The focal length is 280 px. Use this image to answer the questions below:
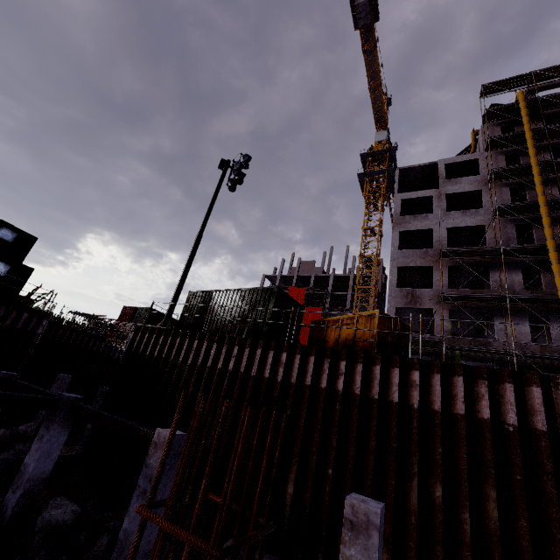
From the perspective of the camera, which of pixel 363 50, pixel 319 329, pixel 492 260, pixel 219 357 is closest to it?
pixel 219 357

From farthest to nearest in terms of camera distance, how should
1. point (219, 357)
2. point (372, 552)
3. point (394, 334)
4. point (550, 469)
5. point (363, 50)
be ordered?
point (363, 50) > point (219, 357) > point (394, 334) > point (550, 469) > point (372, 552)

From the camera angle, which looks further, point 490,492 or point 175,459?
point 175,459

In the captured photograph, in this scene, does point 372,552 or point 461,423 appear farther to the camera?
point 461,423

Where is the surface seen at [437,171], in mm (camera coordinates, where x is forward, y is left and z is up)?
(30453, -17177, 11753)

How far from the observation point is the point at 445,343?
65.6ft

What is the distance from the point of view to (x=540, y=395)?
6371mm

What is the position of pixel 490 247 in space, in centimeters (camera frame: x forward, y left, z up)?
(2167, -1629, 254)

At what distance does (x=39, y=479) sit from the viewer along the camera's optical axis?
8.75 metres

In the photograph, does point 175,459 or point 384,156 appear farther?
point 384,156

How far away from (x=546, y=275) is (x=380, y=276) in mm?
39750

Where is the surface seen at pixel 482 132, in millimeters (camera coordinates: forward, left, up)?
(28812, -20844, 15172)

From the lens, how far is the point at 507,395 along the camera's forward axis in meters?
6.64

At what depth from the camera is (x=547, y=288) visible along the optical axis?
67.0 feet

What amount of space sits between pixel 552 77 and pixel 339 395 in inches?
1545

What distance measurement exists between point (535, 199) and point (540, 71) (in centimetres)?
1462

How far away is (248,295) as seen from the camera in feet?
42.3

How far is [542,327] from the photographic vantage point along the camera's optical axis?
75.6 feet

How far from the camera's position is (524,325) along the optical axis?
19969 millimetres

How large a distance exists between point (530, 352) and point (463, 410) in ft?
58.4

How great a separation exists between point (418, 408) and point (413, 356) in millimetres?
19309

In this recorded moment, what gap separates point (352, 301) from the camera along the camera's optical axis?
56.2 m

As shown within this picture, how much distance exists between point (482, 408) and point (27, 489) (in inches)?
514
